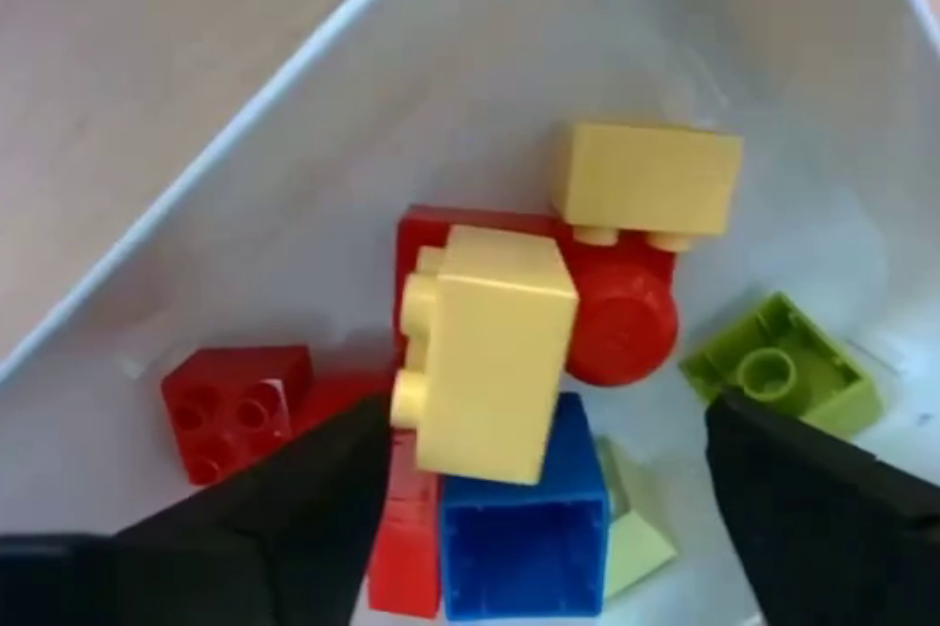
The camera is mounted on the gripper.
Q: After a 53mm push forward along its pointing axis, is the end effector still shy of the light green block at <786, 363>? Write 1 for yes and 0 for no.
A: 0
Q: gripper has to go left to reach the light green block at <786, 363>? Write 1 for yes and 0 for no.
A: 0
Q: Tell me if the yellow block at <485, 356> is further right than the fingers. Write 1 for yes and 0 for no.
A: 0
